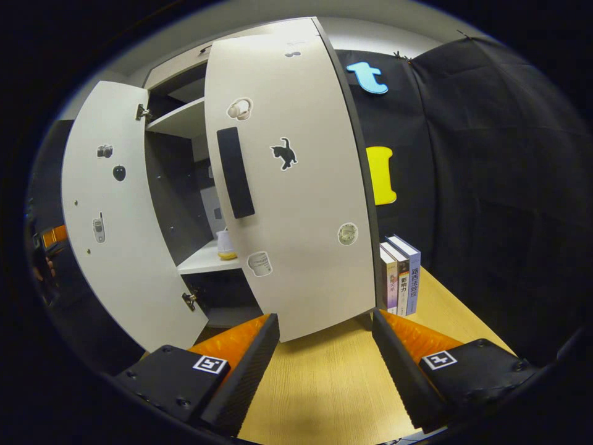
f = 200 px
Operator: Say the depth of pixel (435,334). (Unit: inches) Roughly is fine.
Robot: about 3 in
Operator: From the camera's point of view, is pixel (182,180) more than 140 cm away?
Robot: no
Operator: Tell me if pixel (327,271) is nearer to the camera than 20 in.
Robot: yes
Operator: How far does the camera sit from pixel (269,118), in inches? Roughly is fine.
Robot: about 12 in
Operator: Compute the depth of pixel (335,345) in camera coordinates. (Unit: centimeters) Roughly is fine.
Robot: about 45 cm
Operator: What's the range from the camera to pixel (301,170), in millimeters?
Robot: about 329 mm
